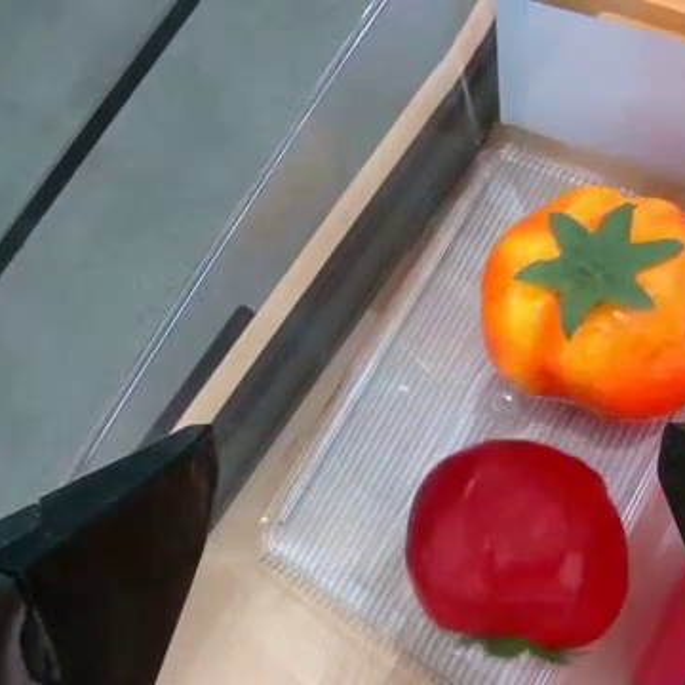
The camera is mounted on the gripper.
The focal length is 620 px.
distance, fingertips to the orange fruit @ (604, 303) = 96 millimeters
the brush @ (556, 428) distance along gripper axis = Can't see any brush
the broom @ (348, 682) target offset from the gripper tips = Broom not visible
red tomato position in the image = (516, 545)
